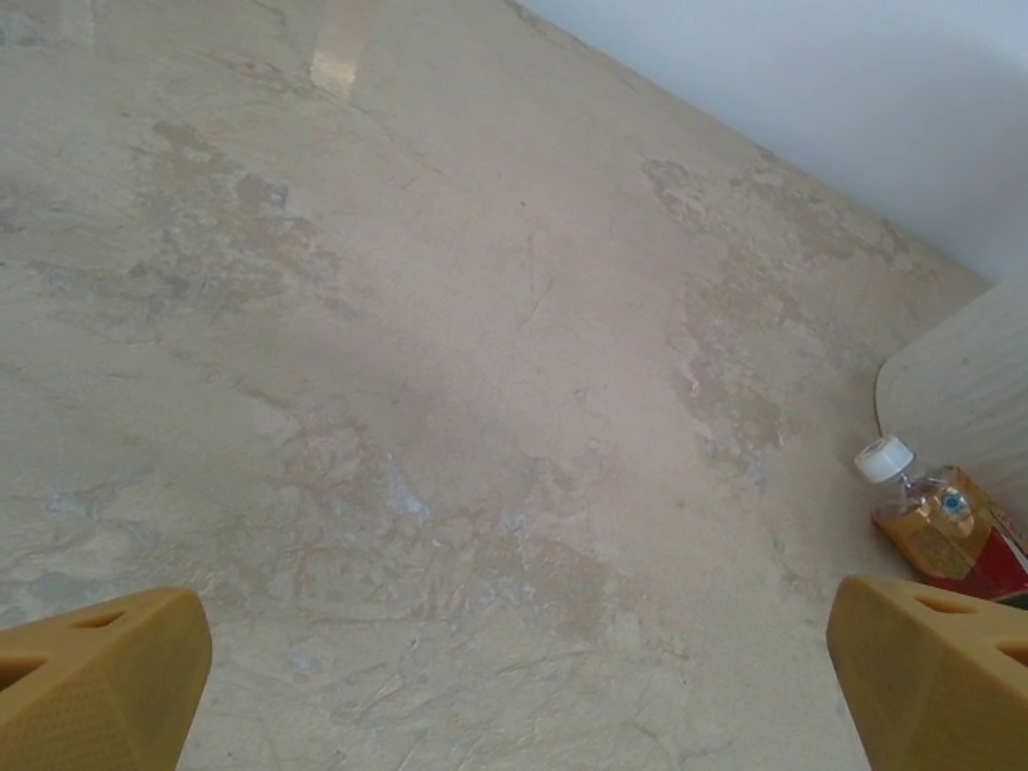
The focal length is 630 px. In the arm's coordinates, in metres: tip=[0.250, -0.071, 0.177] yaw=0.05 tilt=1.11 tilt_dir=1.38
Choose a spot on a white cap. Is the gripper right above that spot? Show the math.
White cap: at (887, 456)
Spot straight below the gripper: (300, 720)
Offset right in the picture ≈ 0.322 m
Offset up in the picture ≈ 0.159 m
Picture right, in the arm's axes = (cos(yaw), sin(yaw)) = (cos(0.05), sin(0.05)) = (0.999, 0.050)
Picture up, in the arm's axes = (-sin(yaw), cos(yaw)) = (-0.050, 0.999)
Move = offset right × picture right + offset up × picture up = 0.322 × (0.999, 0.050) + 0.159 × (-0.050, 0.999) = (0.314, 0.175) m
New position = tip + move = (0.250, -0.071) + (0.314, 0.175) = (0.564, 0.104) m
Length of the move = √(0.314² + 0.175²) = 0.359 m
Lined up (within 0.02 m)? 0.359 ≥ 0.02, so no
